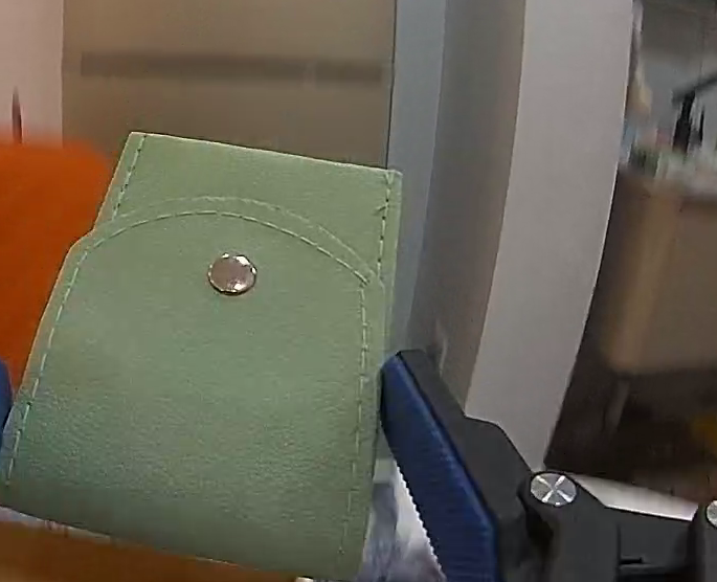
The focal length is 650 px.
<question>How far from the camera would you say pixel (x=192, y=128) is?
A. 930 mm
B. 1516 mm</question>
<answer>A</answer>
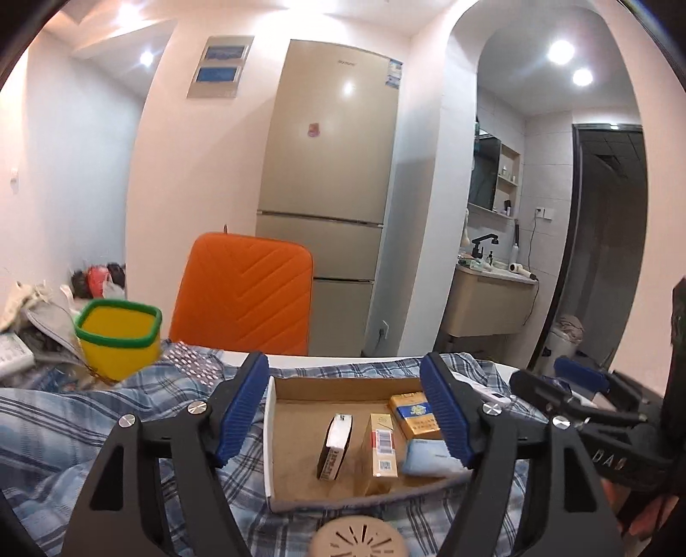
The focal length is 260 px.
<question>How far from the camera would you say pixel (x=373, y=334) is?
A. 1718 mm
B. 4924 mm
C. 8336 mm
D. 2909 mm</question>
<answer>A</answer>
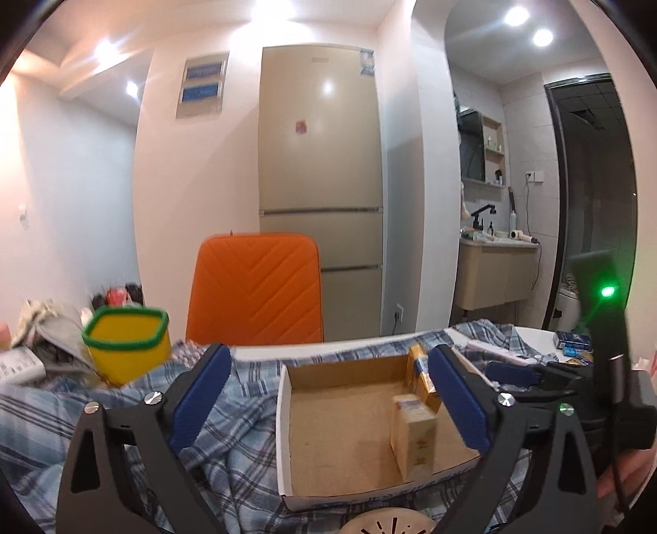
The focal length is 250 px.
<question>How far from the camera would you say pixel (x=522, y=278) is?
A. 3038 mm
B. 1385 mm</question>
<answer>B</answer>
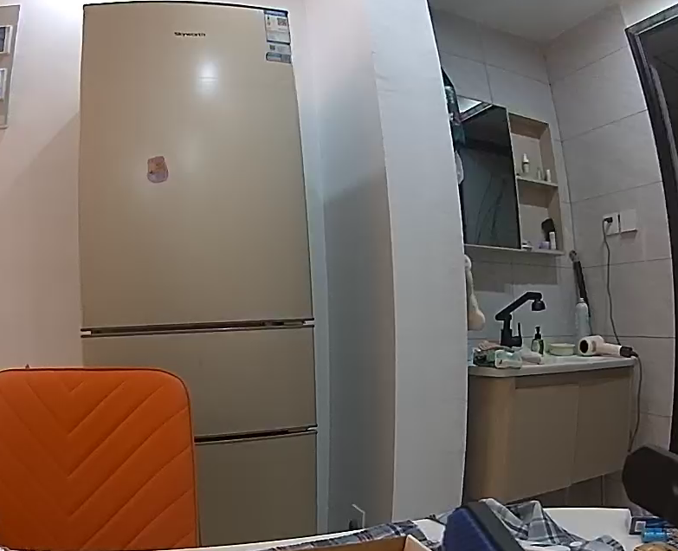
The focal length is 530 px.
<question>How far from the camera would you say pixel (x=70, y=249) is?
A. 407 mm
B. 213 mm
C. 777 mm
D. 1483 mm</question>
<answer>D</answer>
